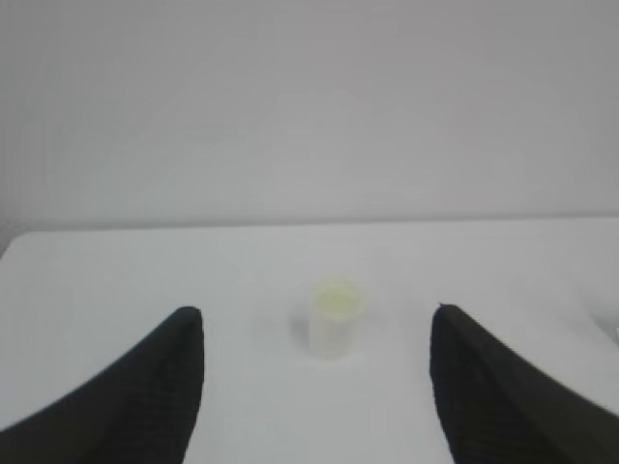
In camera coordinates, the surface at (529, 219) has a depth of 87.0 cm.
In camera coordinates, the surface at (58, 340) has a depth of 55.4 cm.
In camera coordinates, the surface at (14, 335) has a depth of 55.4 cm.
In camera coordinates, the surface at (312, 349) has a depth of 56.8 cm.
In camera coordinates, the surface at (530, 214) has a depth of 87.3 cm.
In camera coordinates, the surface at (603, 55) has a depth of 70.9 cm.
